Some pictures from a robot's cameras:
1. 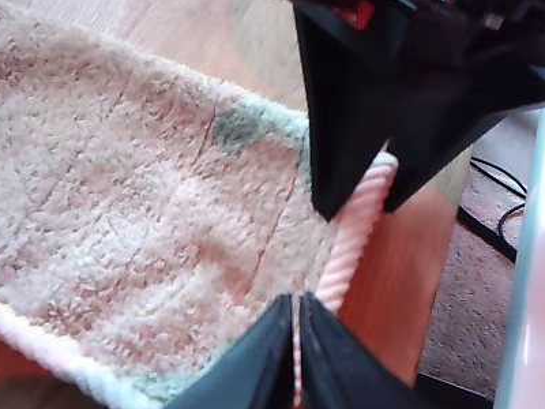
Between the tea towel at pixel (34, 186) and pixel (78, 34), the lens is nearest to the tea towel at pixel (34, 186).
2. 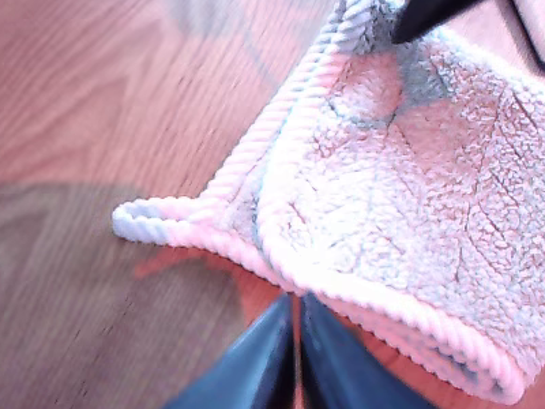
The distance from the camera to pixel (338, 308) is 24.7 cm.
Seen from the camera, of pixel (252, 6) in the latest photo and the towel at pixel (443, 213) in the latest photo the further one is pixel (252, 6) in the latest photo.
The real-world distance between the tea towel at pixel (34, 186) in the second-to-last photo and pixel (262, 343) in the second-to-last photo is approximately 16.6 cm.
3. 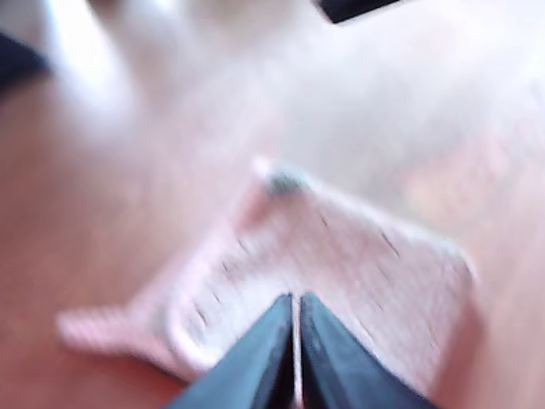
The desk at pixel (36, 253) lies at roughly 37.2 cm from the camera.
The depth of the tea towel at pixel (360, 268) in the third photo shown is 36.9 cm.
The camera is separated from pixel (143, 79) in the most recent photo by 50.0 cm.
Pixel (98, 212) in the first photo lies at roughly 23.7 cm from the camera.
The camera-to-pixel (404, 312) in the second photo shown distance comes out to 23.9 cm.
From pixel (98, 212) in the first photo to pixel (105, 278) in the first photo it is 3.0 cm.
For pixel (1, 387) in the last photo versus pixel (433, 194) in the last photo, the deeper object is pixel (433, 194) in the last photo.
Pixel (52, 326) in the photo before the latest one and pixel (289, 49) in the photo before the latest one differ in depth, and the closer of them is pixel (52, 326) in the photo before the latest one.
